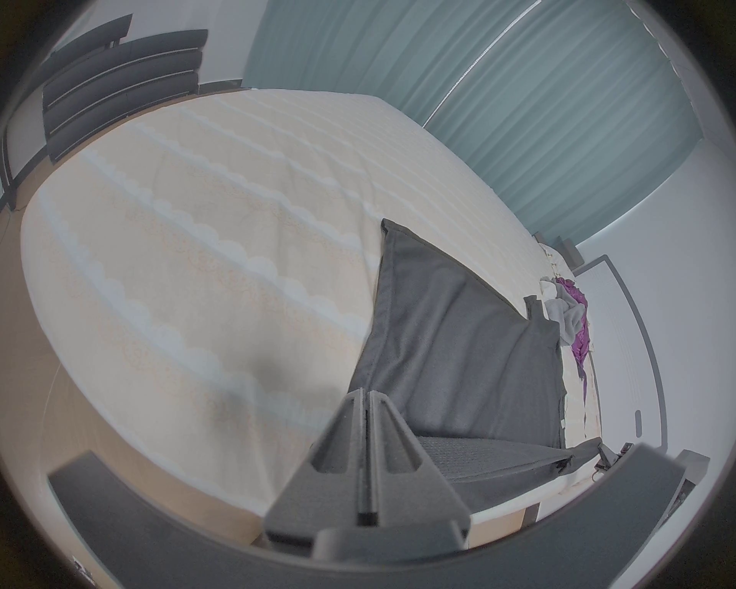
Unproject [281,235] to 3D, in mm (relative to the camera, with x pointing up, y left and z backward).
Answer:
(53, 75, -163)

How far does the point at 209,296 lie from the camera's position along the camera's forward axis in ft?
0.37

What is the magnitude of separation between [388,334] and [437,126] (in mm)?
1568

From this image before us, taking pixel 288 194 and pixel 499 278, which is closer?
pixel 288 194

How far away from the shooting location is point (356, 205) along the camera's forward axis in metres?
0.23

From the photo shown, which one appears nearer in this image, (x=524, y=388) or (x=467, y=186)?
(x=524, y=388)

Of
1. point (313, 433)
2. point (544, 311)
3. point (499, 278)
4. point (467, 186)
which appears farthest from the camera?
point (467, 186)

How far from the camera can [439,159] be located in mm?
631

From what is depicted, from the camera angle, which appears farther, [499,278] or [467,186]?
[467,186]

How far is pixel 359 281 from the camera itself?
0.19m

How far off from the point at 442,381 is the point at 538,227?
201.8 centimetres

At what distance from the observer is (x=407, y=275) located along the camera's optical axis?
0.22m

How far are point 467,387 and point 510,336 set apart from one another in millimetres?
167

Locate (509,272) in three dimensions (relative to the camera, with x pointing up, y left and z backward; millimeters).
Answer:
(58, -362, -441)

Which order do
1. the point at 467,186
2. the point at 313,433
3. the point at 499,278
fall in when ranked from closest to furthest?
the point at 313,433, the point at 499,278, the point at 467,186

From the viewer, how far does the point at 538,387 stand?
28.0cm

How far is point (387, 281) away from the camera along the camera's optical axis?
0.644ft

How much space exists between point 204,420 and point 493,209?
0.99m

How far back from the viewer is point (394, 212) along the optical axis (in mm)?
272

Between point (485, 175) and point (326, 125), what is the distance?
144.9 cm

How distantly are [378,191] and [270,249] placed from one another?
198mm

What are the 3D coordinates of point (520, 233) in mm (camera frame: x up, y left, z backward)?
(328, -812, -870)

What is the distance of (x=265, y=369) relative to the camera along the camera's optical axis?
115 millimetres
